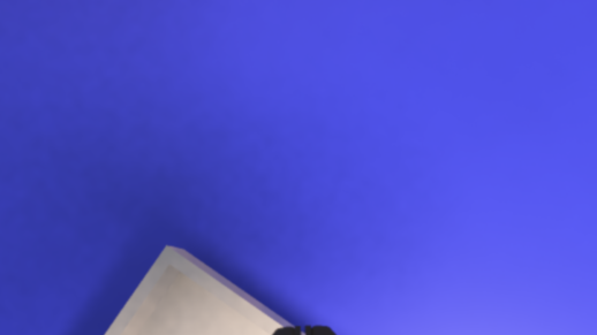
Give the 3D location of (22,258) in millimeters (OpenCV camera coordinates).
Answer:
(-118, 39, 241)

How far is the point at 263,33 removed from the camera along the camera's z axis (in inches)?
10.01

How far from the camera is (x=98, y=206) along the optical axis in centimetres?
24.3

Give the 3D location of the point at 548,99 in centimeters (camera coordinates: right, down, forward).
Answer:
(10.6, -2.9, 23.8)

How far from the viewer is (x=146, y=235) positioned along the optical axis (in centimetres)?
23.9

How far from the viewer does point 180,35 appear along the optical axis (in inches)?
10.12

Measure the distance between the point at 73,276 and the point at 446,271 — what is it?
0.155 metres

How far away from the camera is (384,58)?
0.248 m

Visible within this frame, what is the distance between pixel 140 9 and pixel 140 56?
0.023m

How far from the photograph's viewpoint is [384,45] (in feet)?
0.816

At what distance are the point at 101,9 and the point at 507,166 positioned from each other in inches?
7.68

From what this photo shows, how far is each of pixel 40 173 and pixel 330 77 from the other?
0.441ft

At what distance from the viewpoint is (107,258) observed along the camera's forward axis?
0.238 m

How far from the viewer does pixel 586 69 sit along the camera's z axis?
24.0 centimetres

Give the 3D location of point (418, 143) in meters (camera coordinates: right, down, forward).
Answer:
(0.051, -0.010, 0.239)

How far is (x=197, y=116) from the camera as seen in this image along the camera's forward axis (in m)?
0.248
